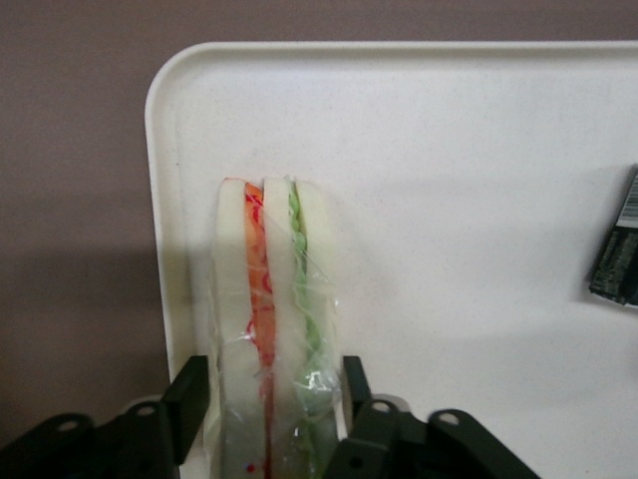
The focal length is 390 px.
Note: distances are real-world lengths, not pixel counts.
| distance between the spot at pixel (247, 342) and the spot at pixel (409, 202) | 11.0 cm |
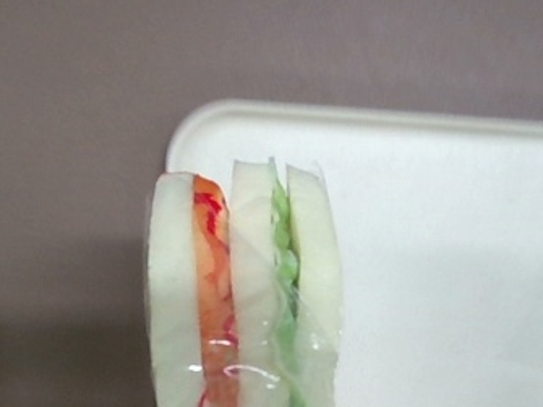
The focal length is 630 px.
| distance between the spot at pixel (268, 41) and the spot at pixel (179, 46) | 4.6 cm |
